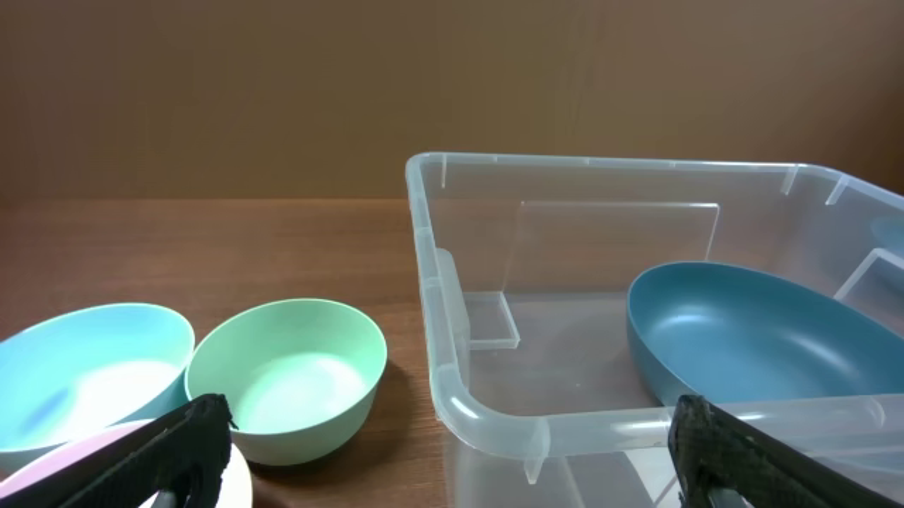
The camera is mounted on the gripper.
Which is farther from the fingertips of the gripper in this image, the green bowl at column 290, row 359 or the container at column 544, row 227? the container
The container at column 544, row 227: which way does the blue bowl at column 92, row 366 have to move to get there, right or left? right
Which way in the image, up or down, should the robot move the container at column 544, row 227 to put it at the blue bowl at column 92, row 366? down
